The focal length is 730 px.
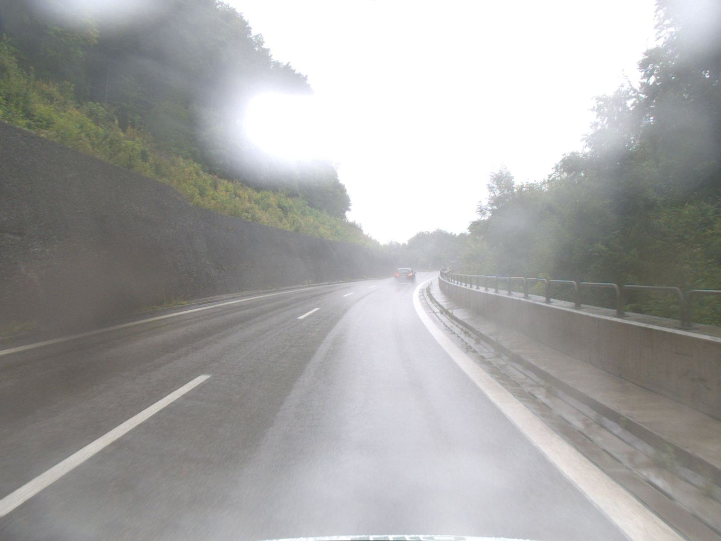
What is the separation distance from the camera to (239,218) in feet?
159

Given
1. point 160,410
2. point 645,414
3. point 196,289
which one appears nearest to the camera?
point 645,414

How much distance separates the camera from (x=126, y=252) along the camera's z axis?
25.1 meters

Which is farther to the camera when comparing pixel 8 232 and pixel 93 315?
pixel 93 315

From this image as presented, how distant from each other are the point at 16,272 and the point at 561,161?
698 inches

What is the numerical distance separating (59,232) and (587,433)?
16.8 metres

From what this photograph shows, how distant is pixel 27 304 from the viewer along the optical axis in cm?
1683

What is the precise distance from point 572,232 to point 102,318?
1549 cm

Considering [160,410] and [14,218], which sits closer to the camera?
[160,410]

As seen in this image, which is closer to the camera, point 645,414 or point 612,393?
point 645,414

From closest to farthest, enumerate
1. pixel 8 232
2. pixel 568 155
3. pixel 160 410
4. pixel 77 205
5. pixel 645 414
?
pixel 645 414, pixel 160 410, pixel 8 232, pixel 77 205, pixel 568 155

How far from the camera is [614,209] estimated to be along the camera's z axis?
24.5 meters

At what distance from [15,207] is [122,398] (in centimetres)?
1151

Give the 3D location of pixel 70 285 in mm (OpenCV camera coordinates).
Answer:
(-7732, 381, 19514)

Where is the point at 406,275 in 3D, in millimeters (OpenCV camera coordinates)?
(4134, 387, 65348)

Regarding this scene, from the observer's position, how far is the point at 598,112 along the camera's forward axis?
59.4m

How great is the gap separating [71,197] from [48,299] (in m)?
4.51

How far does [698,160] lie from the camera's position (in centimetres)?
3497

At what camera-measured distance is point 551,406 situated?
8.42m

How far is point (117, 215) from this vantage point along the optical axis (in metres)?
25.5

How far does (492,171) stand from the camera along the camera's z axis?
177 ft

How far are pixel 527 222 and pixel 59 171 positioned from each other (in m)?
35.9

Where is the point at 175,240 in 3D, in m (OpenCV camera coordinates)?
(-7.86, -1.22, 31.16)
